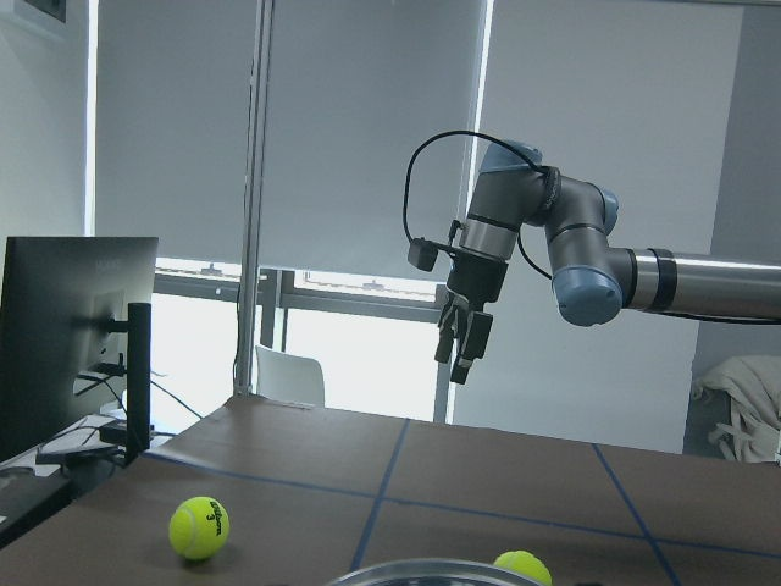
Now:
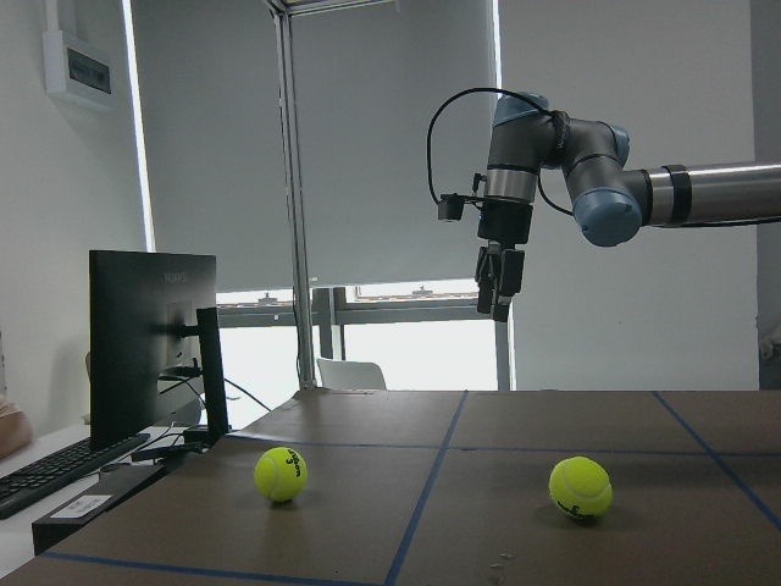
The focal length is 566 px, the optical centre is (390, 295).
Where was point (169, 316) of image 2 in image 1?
[95, 309]
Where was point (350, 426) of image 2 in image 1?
[282, 454]
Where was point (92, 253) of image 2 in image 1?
[10, 240]
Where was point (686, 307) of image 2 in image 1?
[628, 340]
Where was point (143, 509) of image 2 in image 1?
[35, 552]
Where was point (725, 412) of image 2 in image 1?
[662, 482]
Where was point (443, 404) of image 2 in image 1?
[383, 435]
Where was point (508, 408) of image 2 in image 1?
[448, 448]
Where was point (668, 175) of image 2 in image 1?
[654, 260]
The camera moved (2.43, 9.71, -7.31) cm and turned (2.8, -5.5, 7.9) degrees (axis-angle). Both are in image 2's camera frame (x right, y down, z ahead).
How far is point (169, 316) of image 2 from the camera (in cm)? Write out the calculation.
Same point in image 1: (95, 309)
Lens distortion: small
With the camera's turn undone = (95, 309) rotated by (-2.8, 5.5, -7.9) degrees = (166, 371)
Disparity in y = 371 - 316 = 55 px
Pixels from centre = 371 - 295 = 76 px
Depth = (focal length * move down - pixels from centre * move ahead) / disparity = (566 * 9.71 - 76 * (-7.31)) / 55 = (5495.86 - (-555.56)) / 55 = 6051.42 / 55 = 110.0 cm
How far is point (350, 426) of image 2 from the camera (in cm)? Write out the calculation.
Same point in image 1: (282, 454)
Lens distortion: small
With the camera's turn undone = (282, 454) rotated by (-2.8, 5.5, -7.9) degrees = (361, 492)
Disparity in y = 492 - 426 = 66 px
Pixels from centre = 492 - 295 = 197 px
Depth = (focal length * move down - pixels from centre * move ahead) / disparity = (566 * 9.71 - 197 * (-7.31)) / 66 = (5495.86 - (-1440.07)) / 66 = 6935.93 / 66 = 105.1 cm
